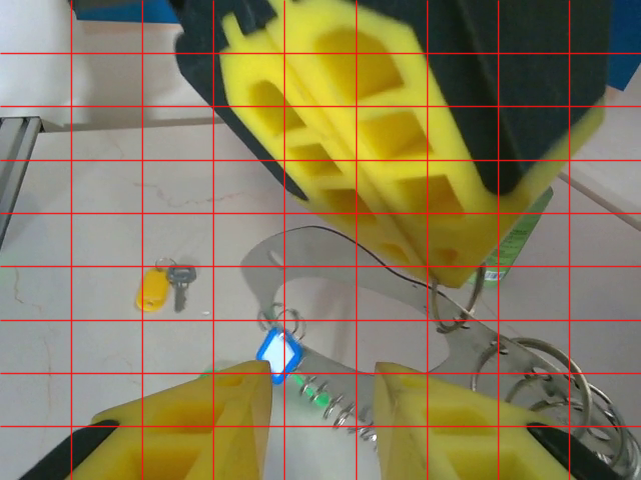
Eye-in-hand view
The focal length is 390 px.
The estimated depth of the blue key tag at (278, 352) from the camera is 20.3cm.
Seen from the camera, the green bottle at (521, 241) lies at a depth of 34.5cm.
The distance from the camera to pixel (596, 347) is 34.2cm.
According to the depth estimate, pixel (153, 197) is 43.5cm from the camera.
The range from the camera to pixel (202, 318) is 31.9cm.
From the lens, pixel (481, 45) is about 4.0cm away.
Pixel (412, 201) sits 6.4cm from the camera.
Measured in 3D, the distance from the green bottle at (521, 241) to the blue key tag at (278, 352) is 25.1cm.
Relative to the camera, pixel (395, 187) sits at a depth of 6.3cm.
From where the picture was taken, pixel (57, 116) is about 55.2cm away.
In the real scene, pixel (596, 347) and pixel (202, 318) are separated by 34.0cm, point to point.
